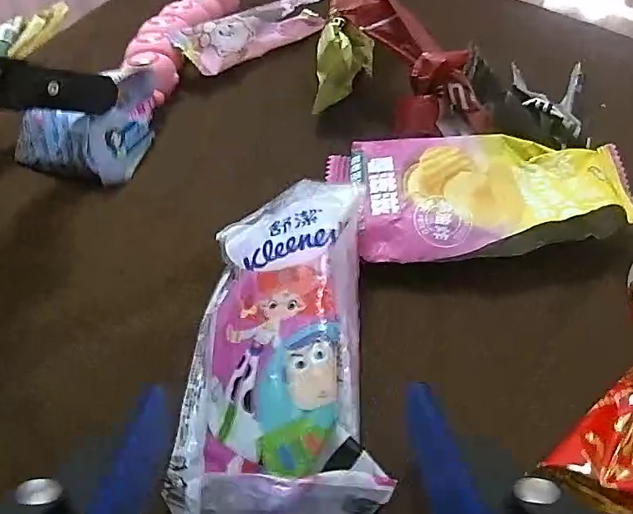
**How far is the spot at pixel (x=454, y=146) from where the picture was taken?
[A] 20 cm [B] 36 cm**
A

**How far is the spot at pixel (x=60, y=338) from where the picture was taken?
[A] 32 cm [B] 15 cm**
B

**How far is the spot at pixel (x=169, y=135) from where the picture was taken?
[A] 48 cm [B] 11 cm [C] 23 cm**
C

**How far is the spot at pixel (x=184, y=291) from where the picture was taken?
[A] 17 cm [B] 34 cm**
A

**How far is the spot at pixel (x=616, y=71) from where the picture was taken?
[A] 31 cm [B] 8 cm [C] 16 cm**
A

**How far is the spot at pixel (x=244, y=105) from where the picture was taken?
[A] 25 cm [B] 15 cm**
A

